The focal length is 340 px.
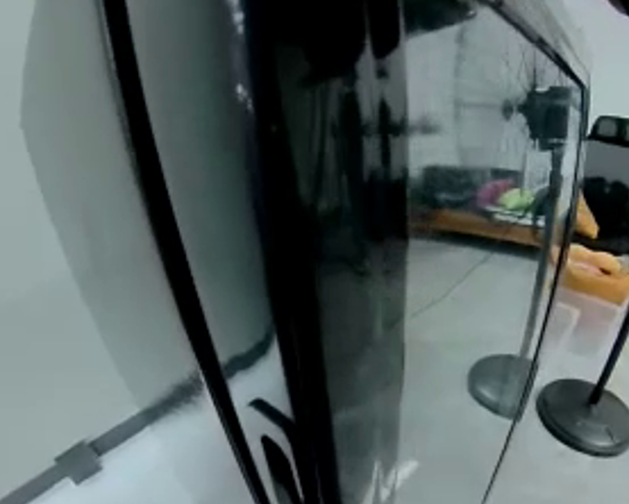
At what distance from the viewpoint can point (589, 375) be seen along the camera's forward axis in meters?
1.190

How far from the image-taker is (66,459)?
1.835ft

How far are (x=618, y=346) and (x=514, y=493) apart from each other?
24.20 inches

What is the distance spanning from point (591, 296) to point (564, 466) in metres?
0.868

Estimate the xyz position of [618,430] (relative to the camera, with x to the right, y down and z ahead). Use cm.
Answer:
(111.1, 55.0, 86.4)

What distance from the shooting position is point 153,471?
61.0 centimetres

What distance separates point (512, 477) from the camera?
0.820 meters

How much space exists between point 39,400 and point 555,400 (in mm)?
1592

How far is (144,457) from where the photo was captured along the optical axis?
643mm

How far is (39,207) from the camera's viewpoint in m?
0.499

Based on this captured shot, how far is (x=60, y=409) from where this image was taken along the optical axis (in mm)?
552

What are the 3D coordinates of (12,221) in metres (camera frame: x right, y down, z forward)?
(-0.480, -0.083, 0.469)

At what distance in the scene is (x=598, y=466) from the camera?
78.8cm
